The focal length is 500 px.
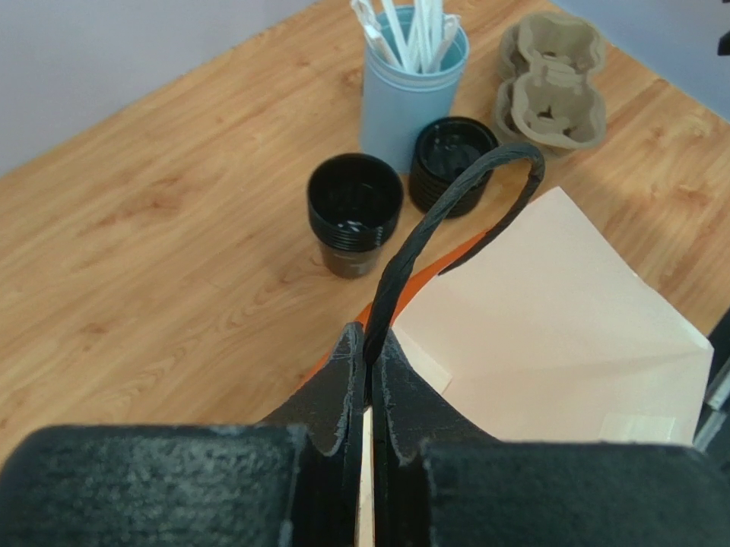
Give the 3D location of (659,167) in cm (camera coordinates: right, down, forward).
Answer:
(39.7, -14.3, 65.6)

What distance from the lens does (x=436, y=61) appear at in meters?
0.501

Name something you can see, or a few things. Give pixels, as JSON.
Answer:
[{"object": "bag handle", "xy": [430, 219]}]

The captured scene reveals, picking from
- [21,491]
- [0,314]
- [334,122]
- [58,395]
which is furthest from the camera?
[334,122]

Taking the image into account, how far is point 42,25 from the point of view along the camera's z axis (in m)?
0.511

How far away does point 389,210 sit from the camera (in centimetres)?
48.7

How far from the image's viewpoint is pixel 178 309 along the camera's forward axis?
53.0 centimetres

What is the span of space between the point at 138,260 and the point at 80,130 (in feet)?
0.682

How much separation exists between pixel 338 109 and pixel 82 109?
0.316 m

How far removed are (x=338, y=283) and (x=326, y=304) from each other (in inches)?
1.08

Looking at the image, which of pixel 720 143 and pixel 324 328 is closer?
pixel 324 328

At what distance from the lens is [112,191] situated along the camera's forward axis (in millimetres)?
586

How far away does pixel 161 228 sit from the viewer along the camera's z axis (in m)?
0.570

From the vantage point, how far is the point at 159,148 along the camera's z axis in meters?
0.618

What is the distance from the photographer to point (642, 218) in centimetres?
61.8

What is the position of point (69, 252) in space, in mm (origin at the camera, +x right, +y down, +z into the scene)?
(-329, -23, 550)

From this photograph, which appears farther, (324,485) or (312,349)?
(312,349)

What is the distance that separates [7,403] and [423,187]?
18.59 inches
